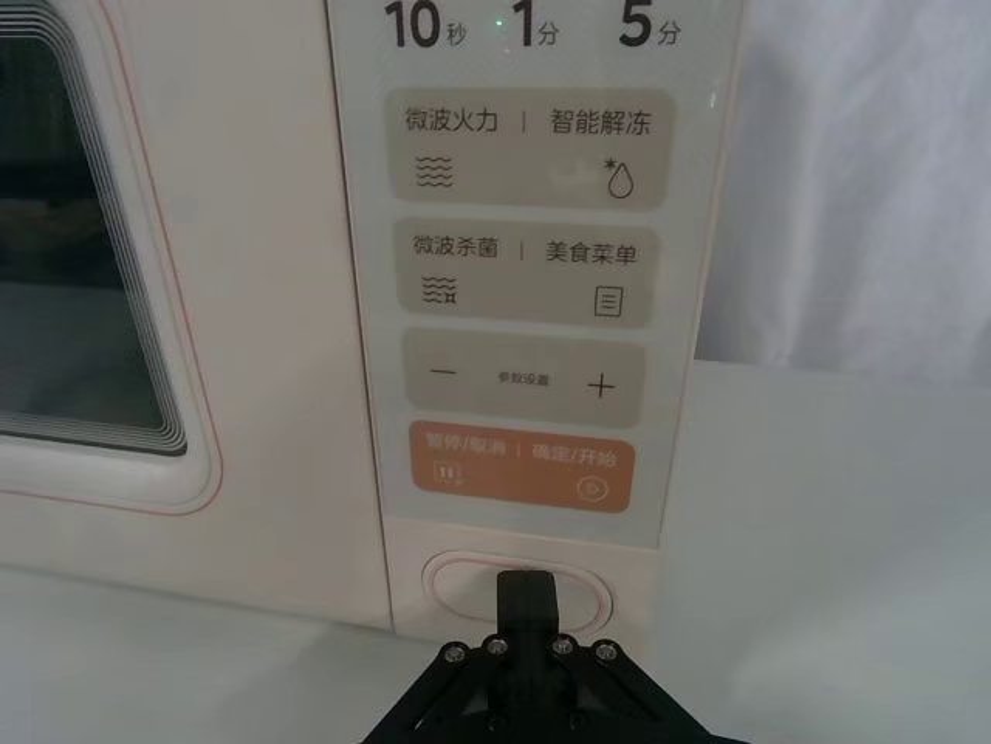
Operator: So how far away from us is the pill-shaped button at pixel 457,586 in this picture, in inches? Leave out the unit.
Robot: 7.3
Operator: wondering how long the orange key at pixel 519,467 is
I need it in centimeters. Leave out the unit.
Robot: 5.9
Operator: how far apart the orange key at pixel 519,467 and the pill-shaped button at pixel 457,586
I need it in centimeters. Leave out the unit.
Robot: 5.1
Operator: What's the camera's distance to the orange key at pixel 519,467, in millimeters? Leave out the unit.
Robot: 160
